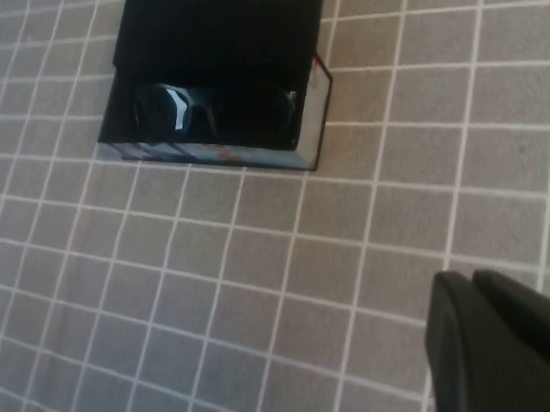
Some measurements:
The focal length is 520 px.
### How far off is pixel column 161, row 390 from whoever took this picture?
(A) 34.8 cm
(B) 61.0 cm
A

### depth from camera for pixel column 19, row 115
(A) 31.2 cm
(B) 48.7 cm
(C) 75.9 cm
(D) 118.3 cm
B

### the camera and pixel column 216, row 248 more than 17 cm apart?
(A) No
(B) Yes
B

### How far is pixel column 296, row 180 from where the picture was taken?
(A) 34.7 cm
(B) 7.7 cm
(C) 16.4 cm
A

